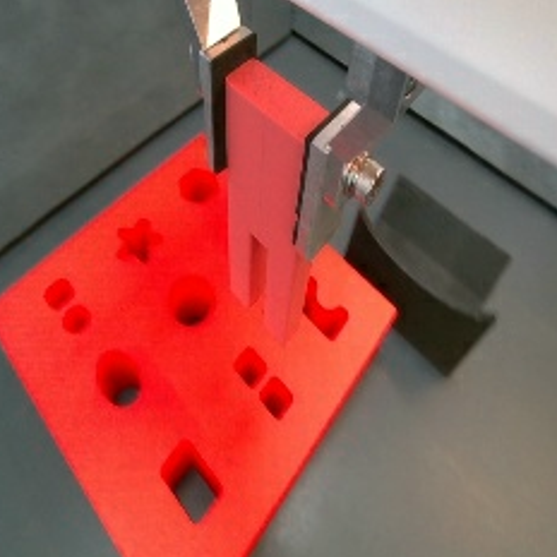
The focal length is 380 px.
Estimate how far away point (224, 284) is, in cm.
30.4
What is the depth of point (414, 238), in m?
0.387
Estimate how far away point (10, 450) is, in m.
0.287
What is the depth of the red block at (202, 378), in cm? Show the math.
True size: about 22.7 cm
Opposite edges: (67, 243), (296, 473)
Size in pixels = sqrt((296 - 67)^2 + (473 - 243)^2) = 325 px
Depth = focal length * true size / size in pixels = 380 * 22.7 / 325 = 26.5 cm
